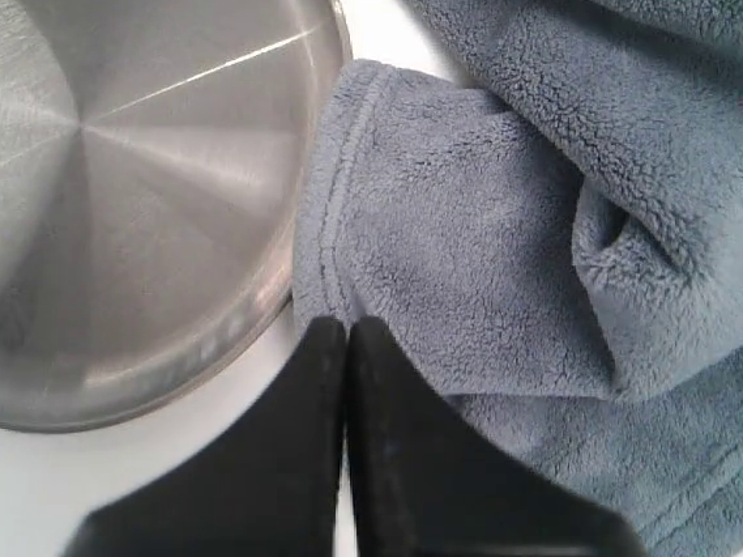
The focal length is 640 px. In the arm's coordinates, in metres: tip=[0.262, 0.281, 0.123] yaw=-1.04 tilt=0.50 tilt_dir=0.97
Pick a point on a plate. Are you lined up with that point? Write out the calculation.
Plate: pixel (106, 165)
Where the gripper would land: (411, 335)
Offset right in the image ~ -0.136 m
Offset up in the image ~ 0.069 m
Image right, in the arm's axes = (cos(yaw), sin(yaw)) = (cos(-1.04), sin(-1.04)) = (0.506, -0.862)
Image up, in the arm's axes = (-sin(yaw), cos(yaw)) = (0.862, 0.506)
Move = offset right * image right + offset up * image up = -0.136 * (0.506, -0.862) + 0.069 * (0.862, 0.506) = (-0.009, 0.152) m
Goal = tip + move = (0.262, 0.281) + (-0.009, 0.152) = (0.253, 0.433) m
Distance to move = sqrt((-0.009)**2 + 0.152**2) = 0.152 m
Lined up (within 0.02 m)? 0.152 >= 0.02, so no
